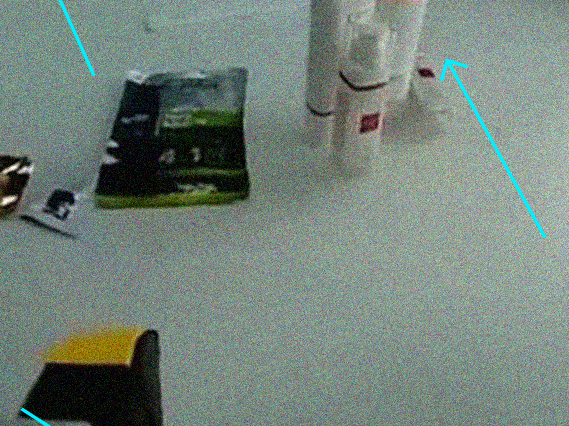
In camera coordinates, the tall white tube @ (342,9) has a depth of 27.4 centimetres.
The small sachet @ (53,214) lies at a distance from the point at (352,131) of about 23.1 centimetres.
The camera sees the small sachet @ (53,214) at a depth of 31.3 centimetres.
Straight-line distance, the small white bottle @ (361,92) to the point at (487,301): 15.6 centimetres.
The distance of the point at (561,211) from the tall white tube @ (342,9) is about 22.8 centimetres.
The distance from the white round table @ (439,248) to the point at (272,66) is 24.7 centimetres.
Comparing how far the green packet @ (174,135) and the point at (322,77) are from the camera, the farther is the green packet @ (174,135).
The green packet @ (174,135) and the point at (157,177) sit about 4.5 centimetres from each other.
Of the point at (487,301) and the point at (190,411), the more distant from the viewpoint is the point at (487,301).
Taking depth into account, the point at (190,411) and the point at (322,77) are 23.4 centimetres apart.
